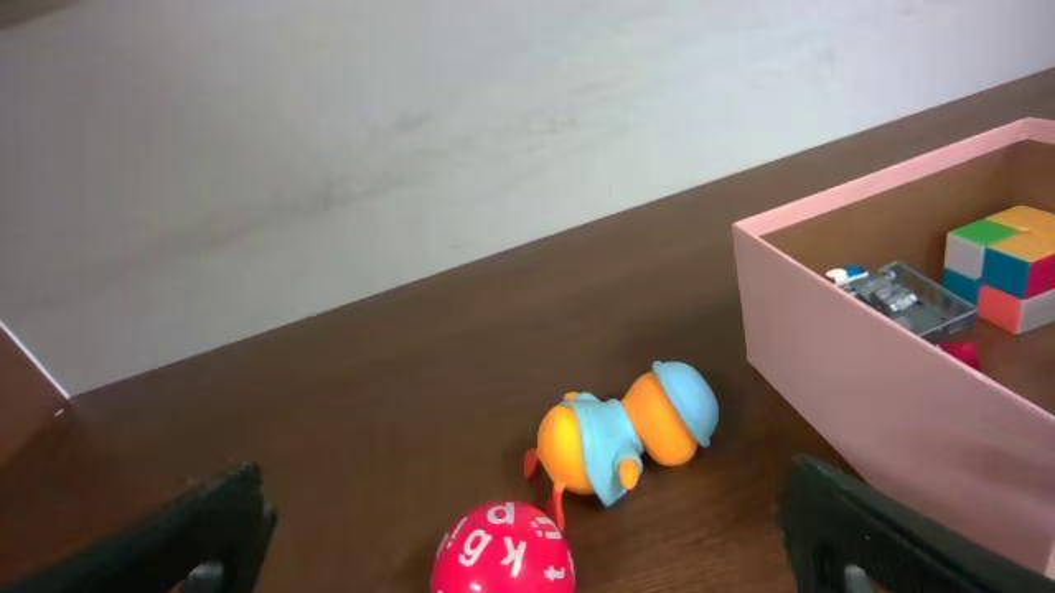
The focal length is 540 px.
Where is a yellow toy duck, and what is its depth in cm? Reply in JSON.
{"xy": [599, 434], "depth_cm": 28.7}
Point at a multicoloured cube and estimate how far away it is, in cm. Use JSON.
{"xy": [1001, 247], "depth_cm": 29.8}
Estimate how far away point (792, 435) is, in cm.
29.6
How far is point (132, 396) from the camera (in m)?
0.593
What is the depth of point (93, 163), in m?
0.537
